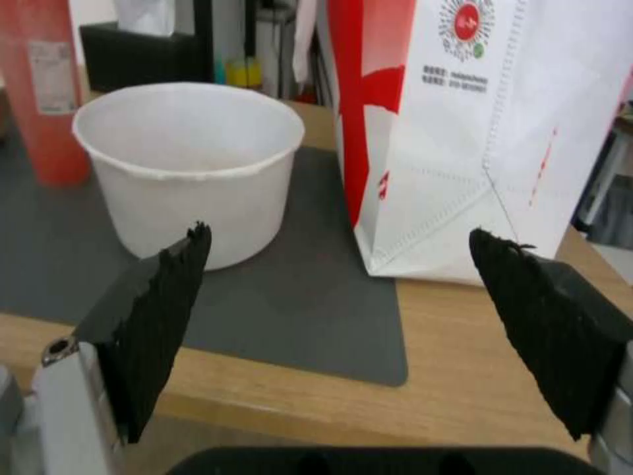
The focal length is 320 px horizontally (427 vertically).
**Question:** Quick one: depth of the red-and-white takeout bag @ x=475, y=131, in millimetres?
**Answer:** 283

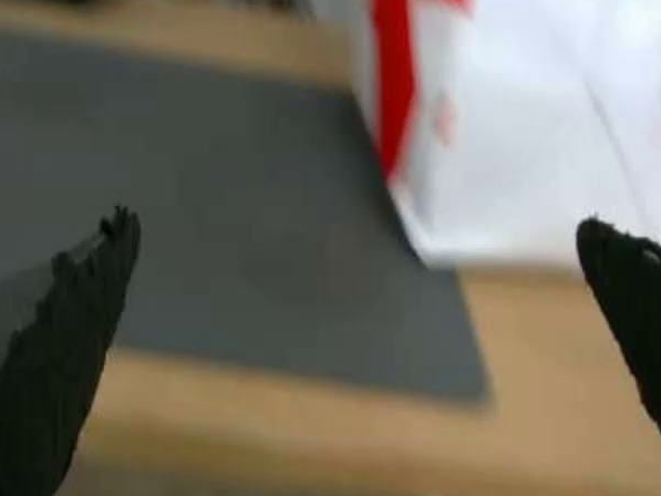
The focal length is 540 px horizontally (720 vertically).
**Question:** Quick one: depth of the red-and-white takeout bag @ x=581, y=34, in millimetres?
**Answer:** 330

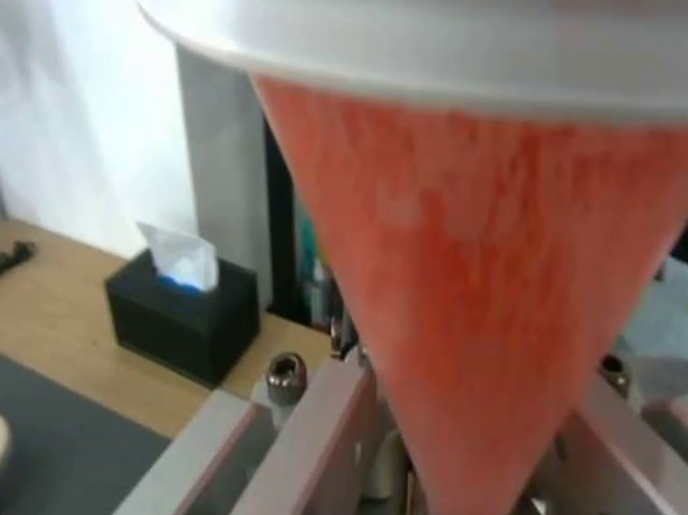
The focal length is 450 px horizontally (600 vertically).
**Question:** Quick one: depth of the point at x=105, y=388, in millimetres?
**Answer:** 710

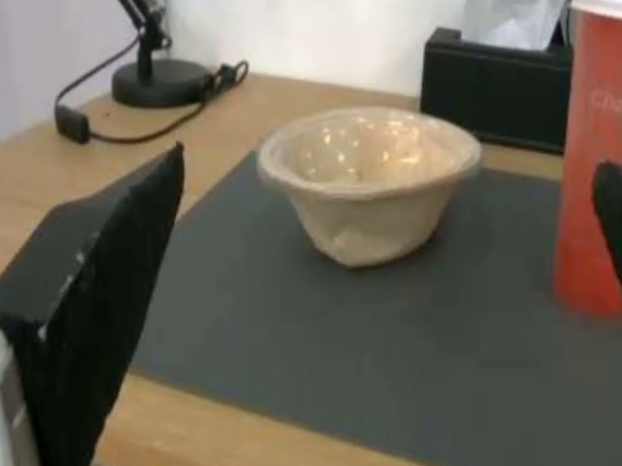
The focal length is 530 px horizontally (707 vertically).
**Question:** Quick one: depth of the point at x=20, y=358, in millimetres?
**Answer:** 78

